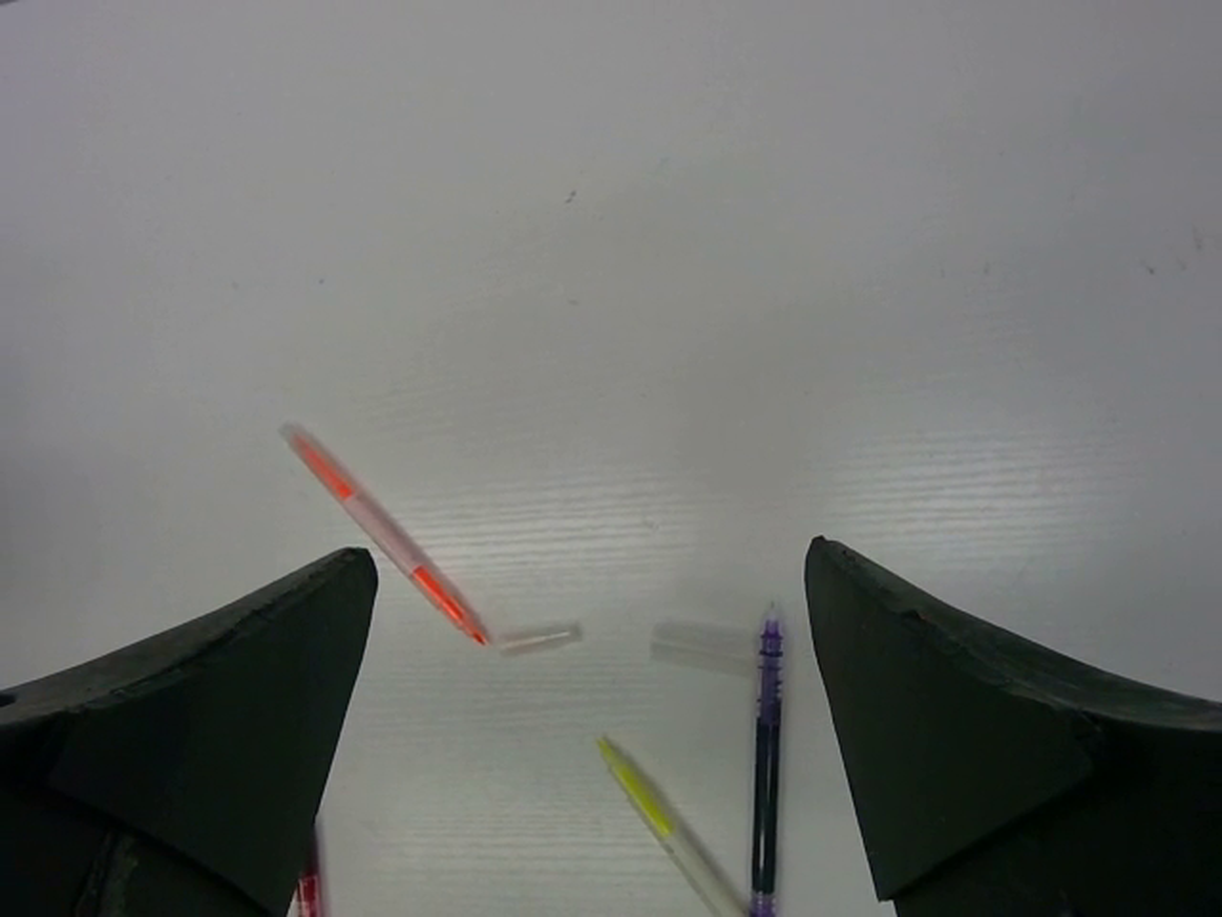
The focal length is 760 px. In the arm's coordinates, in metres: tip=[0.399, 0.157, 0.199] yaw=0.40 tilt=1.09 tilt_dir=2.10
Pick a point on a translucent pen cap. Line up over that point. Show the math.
Translucent pen cap: at (715, 648)
Going straight down, the gripper lands at: (706, 590)
Gap right in the picture ≈ 0.002 m
Gap up in the picture ≈ -0.023 m
Picture right, in the arm's axes = (cos(yaw), sin(yaw)) = (cos(0.40), sin(0.40)) = (0.921, 0.389)
Picture up, in the arm's axes = (-sin(yaw), cos(yaw)) = (-0.389, 0.921)
Move = gap right * picture right + gap up * picture up = 0.002 * (0.921, 0.389) + (-0.023) * (-0.389, 0.921) = (0.011, -0.020) m
Goal = tip + move = (0.399, 0.157) + (0.011, -0.020) = (0.410, 0.137) m
Distance to move = sqrt(0.011^2 + (-0.020)^2) = 0.023 m
Lined up already (within 0.02 m)? 0.023 >= 0.02, so no
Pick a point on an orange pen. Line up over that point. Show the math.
Orange pen: at (354, 497)
Going straight down, the gripper lands at: (706, 590)
Gap right in the picture ≈ -0.163 m
Gap up in the picture ≈ 0.046 m
Picture right, in the arm's axes = (cos(yaw), sin(yaw)) = (cos(0.40), sin(0.40)) = (0.921, 0.389)
Picture up, in the arm's axes = (-sin(yaw), cos(yaw)) = (-0.389, 0.921)
Move = gap right * picture right + gap up * picture up = -0.163 * (0.921, 0.389) + 0.046 * (-0.389, 0.921) = (-0.168, -0.021) m
Goal = tip + move = (0.399, 0.157) + (-0.168, -0.021) = (0.231, 0.136) m
Distance to move = sqrt((-0.168)^2 + (-0.021)^2) = 0.169 m
Lined up already (within 0.02 m)? 0.169 >= 0.02, so no
